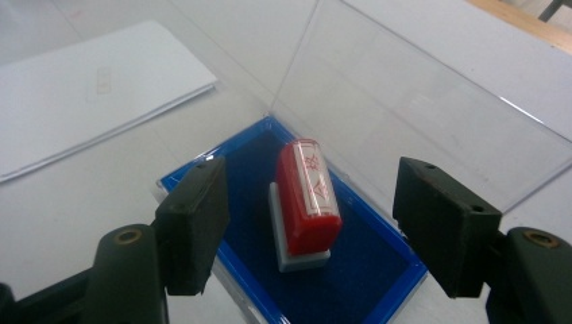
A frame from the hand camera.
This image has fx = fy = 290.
I'd like to know the distance between the tray @ (377,284) and the surface at (212,123). Measure in meters. Answer: 0.149
Let me check the distance from the surface at (402,127) to the surface at (41,120). Measure in meters. Answer: 0.239
